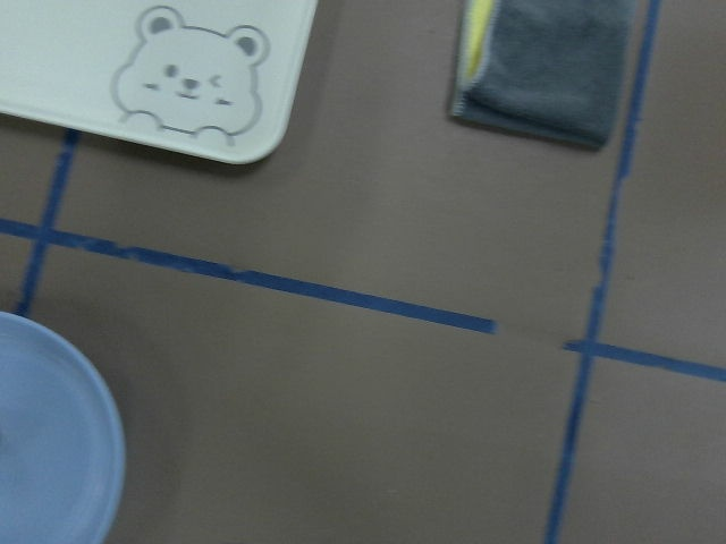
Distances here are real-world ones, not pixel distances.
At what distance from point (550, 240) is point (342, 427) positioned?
20.4 centimetres

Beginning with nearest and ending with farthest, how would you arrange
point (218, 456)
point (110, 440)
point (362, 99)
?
point (110, 440) → point (218, 456) → point (362, 99)

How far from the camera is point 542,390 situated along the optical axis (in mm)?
380

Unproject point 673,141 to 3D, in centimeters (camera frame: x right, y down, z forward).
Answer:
(23.8, -10.0, 40.3)

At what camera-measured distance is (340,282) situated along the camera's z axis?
1.225 ft

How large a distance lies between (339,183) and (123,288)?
167mm

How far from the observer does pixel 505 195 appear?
0.388 metres

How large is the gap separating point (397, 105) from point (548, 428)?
26.0cm

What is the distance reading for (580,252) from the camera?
39.0cm

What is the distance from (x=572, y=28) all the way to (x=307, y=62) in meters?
0.197

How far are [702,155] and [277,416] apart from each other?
37.6cm

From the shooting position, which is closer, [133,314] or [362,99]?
[133,314]

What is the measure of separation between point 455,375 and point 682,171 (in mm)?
236

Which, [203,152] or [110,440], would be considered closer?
[110,440]

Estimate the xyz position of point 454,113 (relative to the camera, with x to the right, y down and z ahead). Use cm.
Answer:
(6.6, -11.6, 38.8)

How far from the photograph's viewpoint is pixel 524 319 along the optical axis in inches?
15.06

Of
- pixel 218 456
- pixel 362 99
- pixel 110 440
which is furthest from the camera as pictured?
pixel 362 99

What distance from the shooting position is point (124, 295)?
35.9 centimetres

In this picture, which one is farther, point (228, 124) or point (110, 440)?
point (228, 124)

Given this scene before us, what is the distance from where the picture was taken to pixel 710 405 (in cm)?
39.0

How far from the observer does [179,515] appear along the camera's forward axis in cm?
35.3

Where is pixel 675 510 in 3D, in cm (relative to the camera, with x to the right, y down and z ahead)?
(22.8, 17.6, 38.2)

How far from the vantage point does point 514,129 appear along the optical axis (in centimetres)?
39.2
